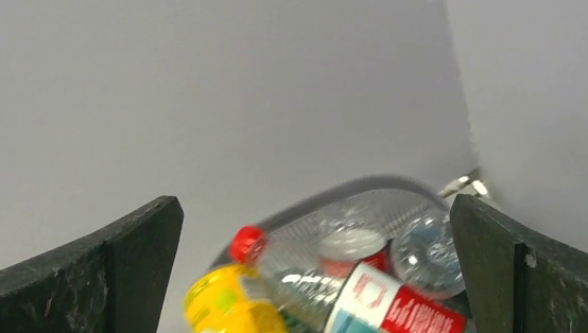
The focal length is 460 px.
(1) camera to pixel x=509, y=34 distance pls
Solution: 40.9 cm.
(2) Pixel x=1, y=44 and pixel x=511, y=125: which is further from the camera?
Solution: Pixel x=511, y=125.
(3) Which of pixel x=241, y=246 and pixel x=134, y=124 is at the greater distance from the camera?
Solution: Pixel x=134, y=124.
